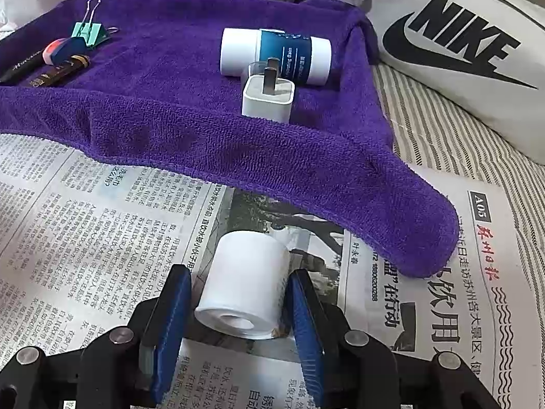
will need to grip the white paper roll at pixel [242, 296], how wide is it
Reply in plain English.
The white paper roll at pixel [242, 296] measures 2.7 centimeters across.
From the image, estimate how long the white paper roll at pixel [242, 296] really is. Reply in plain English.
Physically, the white paper roll at pixel [242, 296] is about 3.9 centimeters in length.
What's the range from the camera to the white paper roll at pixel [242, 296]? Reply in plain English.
The white paper roll at pixel [242, 296] appears at a camera distance of 9.8 centimeters.
